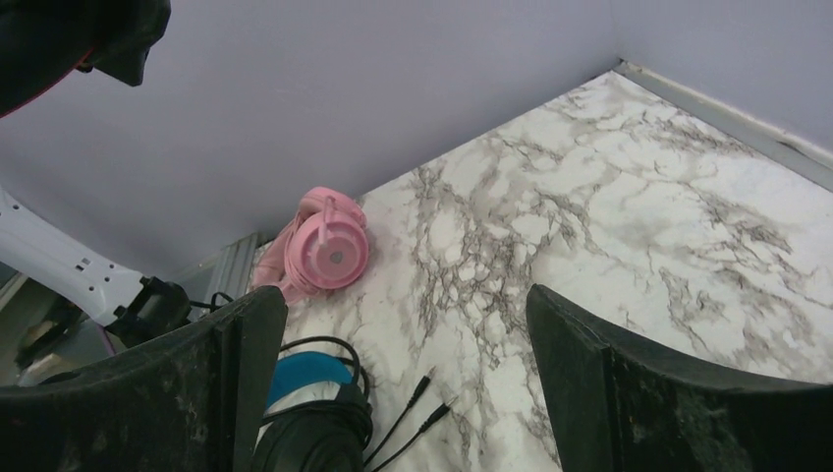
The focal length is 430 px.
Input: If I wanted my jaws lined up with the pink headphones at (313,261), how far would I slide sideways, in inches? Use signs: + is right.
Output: -5.1
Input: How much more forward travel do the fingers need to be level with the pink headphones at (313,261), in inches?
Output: 9.9
